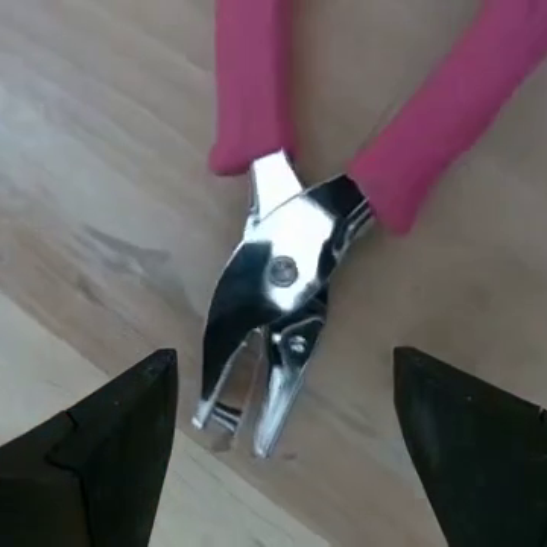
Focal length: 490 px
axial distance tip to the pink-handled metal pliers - 0.7 centimeters
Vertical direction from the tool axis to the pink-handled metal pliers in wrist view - up
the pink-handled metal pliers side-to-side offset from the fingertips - right 0.4 centimeters
